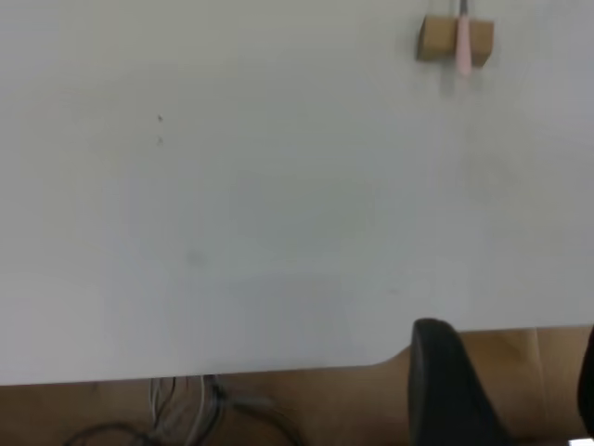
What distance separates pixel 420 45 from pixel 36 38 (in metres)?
0.368

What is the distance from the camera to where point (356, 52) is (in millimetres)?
546

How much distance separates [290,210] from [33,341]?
0.252 m

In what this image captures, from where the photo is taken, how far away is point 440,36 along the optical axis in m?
0.516

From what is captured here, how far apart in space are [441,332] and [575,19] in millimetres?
536

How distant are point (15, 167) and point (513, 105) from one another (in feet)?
1.528

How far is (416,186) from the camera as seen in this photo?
0.520 m

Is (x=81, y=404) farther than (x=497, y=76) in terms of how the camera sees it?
Yes

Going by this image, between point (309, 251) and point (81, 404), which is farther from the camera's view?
point (81, 404)

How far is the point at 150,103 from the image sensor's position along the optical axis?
0.541 metres

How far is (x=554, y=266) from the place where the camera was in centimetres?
50.2

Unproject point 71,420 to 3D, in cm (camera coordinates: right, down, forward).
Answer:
(-45.4, 37.4, 112.4)

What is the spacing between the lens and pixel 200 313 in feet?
1.647

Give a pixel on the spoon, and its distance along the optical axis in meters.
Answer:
(461, 42), 0.509 meters

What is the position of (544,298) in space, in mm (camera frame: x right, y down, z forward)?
(209, 60, 497)

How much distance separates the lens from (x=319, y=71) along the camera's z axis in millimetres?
543

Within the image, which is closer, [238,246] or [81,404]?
[238,246]

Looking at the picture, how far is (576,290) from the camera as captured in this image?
498 millimetres
